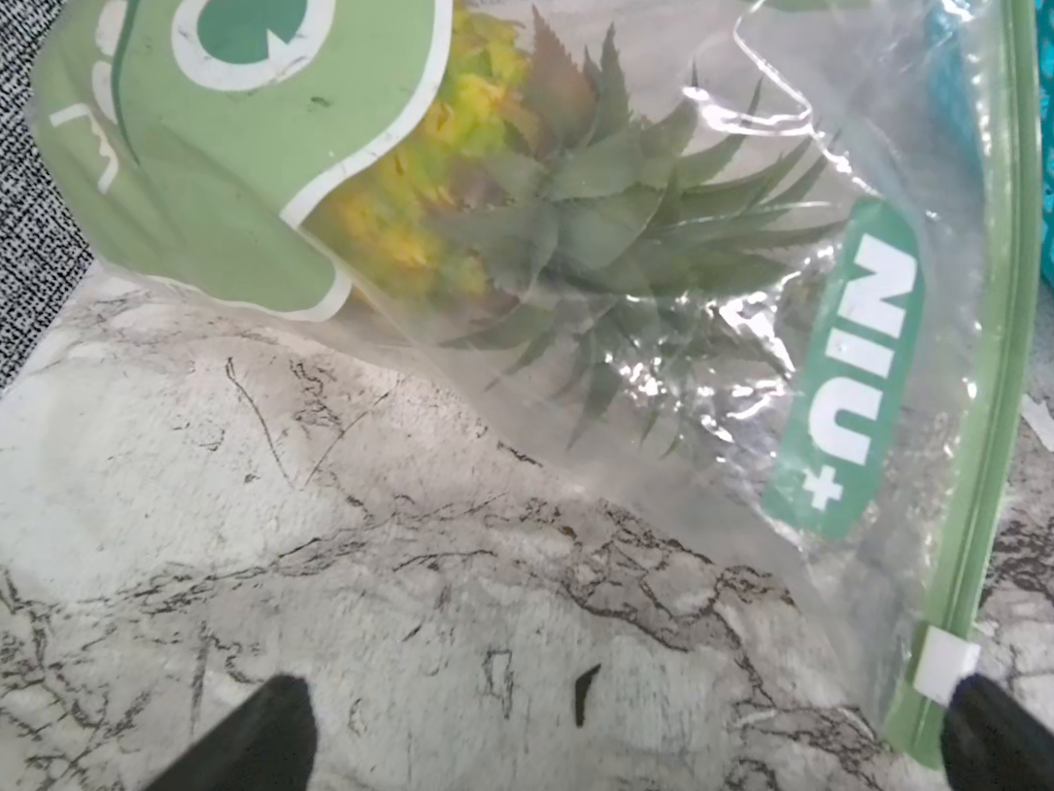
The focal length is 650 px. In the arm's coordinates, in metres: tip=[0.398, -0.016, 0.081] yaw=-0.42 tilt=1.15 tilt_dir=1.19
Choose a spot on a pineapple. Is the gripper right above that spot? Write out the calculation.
Pineapple: at (459, 189)
Going straight down, the gripper lands at: (643, 776)
Offset right in the picture: about -0.035 m
Offset up in the picture: about 0.100 m
Picture right, in the arm's axes = (cos(yaw), sin(yaw)) = (cos(-0.42), sin(-0.42)) = (0.913, -0.408)
Picture up, in the arm's axes = (-sin(yaw), cos(yaw)) = (0.408, 0.913)
Move = offset right * picture right + offset up * picture up = -0.035 * (0.913, -0.408) + 0.100 * (0.408, 0.913) = (0.009, 0.106) m
Target = tip + move = (0.398, -0.016) + (0.009, 0.106) = (0.407, 0.090) m
Distance to move = sqrt(0.009^2 + 0.106^2) = 0.106 m
Lined up (within 0.02 m)? 0.106 >= 0.02, so no
